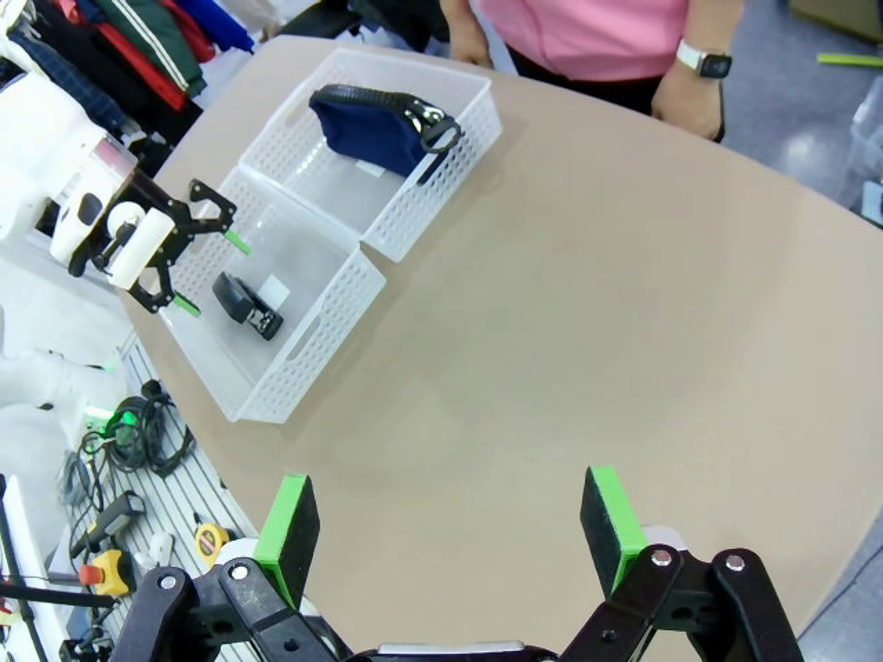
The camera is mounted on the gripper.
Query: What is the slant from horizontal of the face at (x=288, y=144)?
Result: Around 79°.
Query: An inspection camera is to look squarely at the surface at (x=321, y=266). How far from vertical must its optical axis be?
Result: Around 1°.
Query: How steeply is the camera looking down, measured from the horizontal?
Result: Around 58°.
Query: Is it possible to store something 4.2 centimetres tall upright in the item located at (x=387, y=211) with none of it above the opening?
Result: Yes.
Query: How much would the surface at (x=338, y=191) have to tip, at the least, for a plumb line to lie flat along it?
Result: Around 89°.
